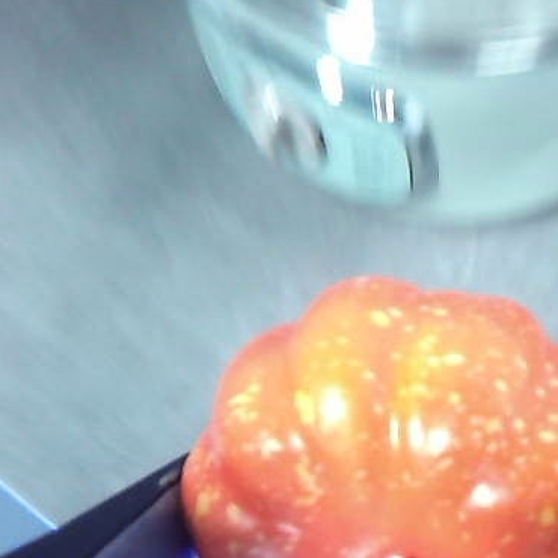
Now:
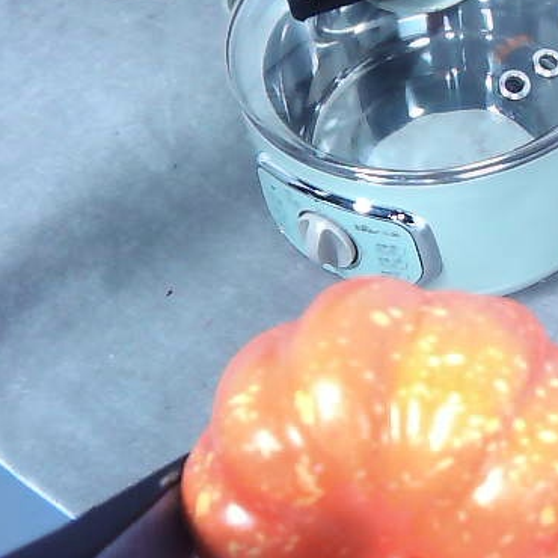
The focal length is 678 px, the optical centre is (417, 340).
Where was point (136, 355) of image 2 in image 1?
[27, 236]
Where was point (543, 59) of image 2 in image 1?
out of view
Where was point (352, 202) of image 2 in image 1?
[321, 80]
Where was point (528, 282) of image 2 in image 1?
[541, 204]
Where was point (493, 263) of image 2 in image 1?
[504, 181]
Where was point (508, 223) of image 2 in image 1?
[536, 135]
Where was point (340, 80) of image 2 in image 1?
out of view
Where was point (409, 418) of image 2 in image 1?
moved
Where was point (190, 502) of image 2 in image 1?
moved
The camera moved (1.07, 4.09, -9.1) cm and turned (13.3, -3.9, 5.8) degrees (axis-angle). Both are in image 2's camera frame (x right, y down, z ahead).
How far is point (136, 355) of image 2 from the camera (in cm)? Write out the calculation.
Same point in image 1: (27, 236)
Lens distortion: small
With the camera's turn undone = (27, 236) rotated by (-13.3, 3.9, -5.8) degrees = (87, 431)
Parallax in y = 431 − 355 = 76 px
Pixels from centre = 431 − 340 = 91 px
Depth = (focal length × move down − pixels from centre × move ahead) / parallax = (678 × 4.09 − 91 × (-9.1)) / 76 = (2773.02 − (-828.1)) / 76 = 3601.12 / 76 = 47.4 cm
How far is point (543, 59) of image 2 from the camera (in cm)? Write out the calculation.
Same point in image 1: out of view, so can't triangulate
Depth ≈ 46.4 cm
